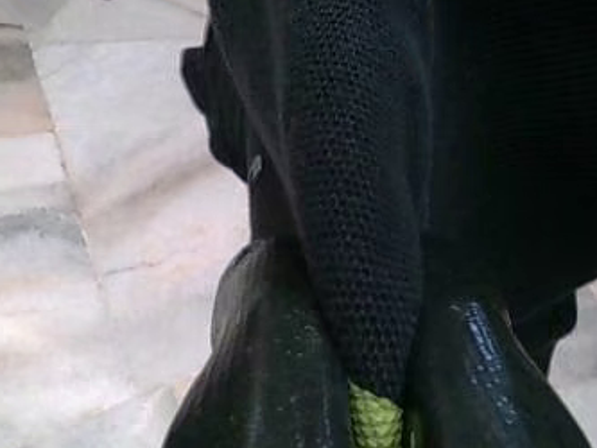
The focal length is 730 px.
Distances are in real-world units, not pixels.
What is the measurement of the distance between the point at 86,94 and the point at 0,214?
269 mm

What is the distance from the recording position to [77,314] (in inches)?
37.09

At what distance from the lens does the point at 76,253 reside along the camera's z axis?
100.0 cm

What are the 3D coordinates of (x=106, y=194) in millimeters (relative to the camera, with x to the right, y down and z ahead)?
(-284, -44, 1066)

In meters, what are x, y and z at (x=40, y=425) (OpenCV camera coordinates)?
(-0.306, 0.239, 0.853)

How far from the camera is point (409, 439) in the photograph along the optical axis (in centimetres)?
6.3

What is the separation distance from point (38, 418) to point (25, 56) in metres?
0.67

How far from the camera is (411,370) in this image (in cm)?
6.4

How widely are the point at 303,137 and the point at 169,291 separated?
0.93m

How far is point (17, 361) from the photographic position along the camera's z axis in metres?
0.90

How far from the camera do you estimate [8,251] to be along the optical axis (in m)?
1.00

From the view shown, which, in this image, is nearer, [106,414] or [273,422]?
[273,422]

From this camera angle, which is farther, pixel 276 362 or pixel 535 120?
pixel 535 120

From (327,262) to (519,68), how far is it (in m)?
0.06

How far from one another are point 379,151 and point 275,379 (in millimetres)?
24

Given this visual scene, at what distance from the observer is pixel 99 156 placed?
111.0 centimetres

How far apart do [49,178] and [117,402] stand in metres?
0.38

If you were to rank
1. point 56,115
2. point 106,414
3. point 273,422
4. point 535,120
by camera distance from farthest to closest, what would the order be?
point 56,115, point 106,414, point 535,120, point 273,422

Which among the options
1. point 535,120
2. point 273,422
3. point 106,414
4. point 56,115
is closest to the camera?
point 273,422

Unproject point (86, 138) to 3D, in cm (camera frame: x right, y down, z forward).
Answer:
(-33.3, -13.4, 113.3)

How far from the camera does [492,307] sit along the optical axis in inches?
2.62

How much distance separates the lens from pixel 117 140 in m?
1.13
